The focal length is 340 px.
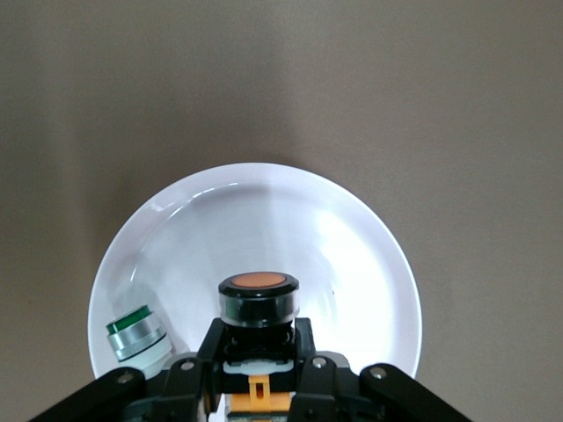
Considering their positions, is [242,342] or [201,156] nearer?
[242,342]

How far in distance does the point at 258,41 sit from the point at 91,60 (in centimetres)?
10.0

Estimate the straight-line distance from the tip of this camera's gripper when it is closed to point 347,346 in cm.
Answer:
6.5

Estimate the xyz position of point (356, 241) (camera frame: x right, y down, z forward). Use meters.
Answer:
(0.043, 0.017, 0.198)

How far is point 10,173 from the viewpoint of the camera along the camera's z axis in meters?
0.203

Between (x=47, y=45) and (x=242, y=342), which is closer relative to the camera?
(x=242, y=342)

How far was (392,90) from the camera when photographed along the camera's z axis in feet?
0.671

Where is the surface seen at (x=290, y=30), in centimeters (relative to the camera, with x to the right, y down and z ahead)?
(0.4, -11.0, 20.4)

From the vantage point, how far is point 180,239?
0.200 meters

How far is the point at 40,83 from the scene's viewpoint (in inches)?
7.97

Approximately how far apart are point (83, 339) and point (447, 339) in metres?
0.222

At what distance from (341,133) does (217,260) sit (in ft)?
0.349

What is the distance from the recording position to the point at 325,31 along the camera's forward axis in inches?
8.02

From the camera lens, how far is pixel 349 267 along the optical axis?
201mm

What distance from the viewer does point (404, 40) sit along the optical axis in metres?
0.204

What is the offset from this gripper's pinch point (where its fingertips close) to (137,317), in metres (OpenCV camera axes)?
(-0.066, -0.004, 0.016)

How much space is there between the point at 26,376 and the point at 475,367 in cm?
27.4

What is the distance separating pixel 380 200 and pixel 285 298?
0.102 m

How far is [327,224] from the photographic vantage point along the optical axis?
0.653ft

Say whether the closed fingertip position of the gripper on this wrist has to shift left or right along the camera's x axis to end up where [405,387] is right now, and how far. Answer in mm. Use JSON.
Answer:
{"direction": "right", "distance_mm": 47}

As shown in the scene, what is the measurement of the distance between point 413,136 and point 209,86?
12.7 centimetres

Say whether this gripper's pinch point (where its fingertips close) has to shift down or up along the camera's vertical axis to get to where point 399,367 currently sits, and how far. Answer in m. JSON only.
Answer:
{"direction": "down", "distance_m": 0.029}

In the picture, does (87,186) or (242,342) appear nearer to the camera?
(242,342)

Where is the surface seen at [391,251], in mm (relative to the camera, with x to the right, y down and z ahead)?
(61, 22, 191)

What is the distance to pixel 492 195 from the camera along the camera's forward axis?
0.676 feet
